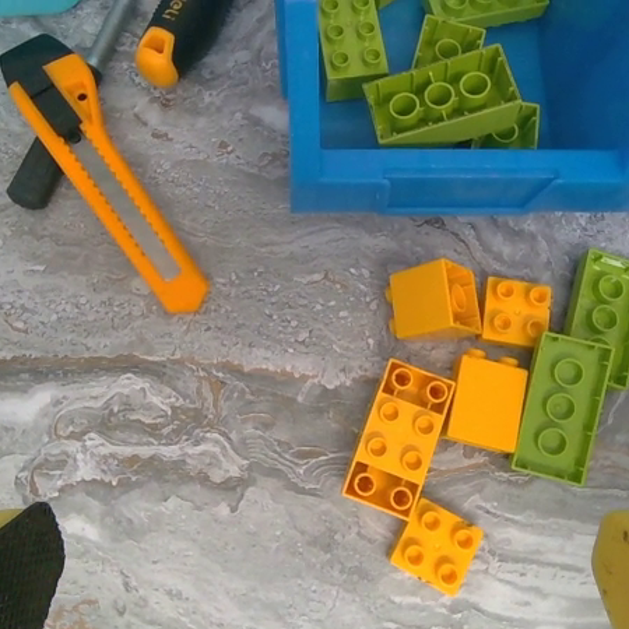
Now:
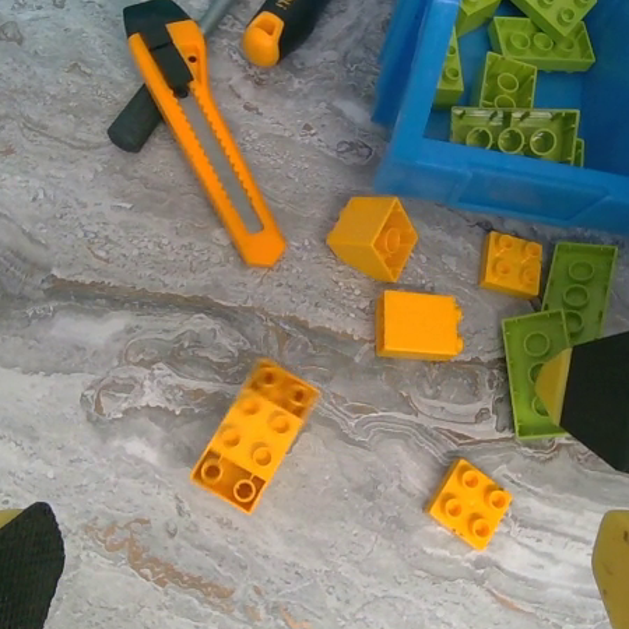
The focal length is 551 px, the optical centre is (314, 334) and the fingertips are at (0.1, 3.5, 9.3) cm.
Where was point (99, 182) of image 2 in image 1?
[9, 247]
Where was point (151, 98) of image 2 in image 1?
[45, 148]
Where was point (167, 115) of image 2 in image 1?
[60, 165]
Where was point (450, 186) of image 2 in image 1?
[371, 197]
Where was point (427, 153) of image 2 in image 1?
[332, 166]
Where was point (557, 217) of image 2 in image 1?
[509, 206]
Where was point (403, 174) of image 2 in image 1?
[314, 192]
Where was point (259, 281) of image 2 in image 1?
[186, 328]
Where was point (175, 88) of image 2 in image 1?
[65, 134]
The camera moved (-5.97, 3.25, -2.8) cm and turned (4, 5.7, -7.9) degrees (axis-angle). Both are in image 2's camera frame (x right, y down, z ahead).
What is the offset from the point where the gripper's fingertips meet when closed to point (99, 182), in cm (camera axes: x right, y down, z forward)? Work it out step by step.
Match in image 1: (9, 247)
Lens distortion: small
With the camera's turn undone = (9, 247) rotated by (-4, -5.7, 7.9) degrees = (-49, 235)
Disparity in x = -49 − 99 = -148 px
Pixels from centre = -49 − 314 = -363 px
Depth = (focal length × move right − pixels from centre × move ahead) ÷ disparity = (551 × (-5.97) − (-363) × (-2.8)) ÷ (-148) = (-3289.47 − 1016.4) ÷ (-148) = -4305.87 ÷ (-148) = 29.1 cm
Right of the camera = (x − centre x) × depth ÷ focal length = (99 − 314) × 29.1 ÷ 551 = -11.4 cm
Down from the camera = (y − centre y) × depth ÷ focal length = (182 − 334) × 29.1 ÷ 551 = -8.0 cm
From the fingertips = (right, down, depth) − fingertips = (-11.4, -8.0, 29.1) − (0.1, 3.5, 9.3) = (-11.5, -11.5, 19.8) cm
Between the fingers? no
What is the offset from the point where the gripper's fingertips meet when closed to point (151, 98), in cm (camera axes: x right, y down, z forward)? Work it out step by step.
Match in image 1: (45, 148)
Lens distortion: small
With the camera's turn undone = (45, 148) rotated by (-4, -5.7, 7.9) degrees = (8, 142)
Disparity in x = 8 − 151 = -143 px
Pixels from centre = 8 − 314 = -306 px
Depth = (focal length × move right − pixels from centre × move ahead) ÷ disparity = (551 × (-5.97) − (-306) × (-2.8)) ÷ (-143) = (-3289.47 − 856.8) ÷ (-143) = -4146.27 ÷ (-143) = 29.0 cm
Right of the camera ≈ -8.7 cm
Down from the camera ≈ -12.6 cm
From the fingertips = (right, down, depth) − fingertips = (-8.7, -12.6, 29.0) − (0.1, 3.5, 9.3) = (-8.8, -16.1, 19.7) cm
Between the fingers? no
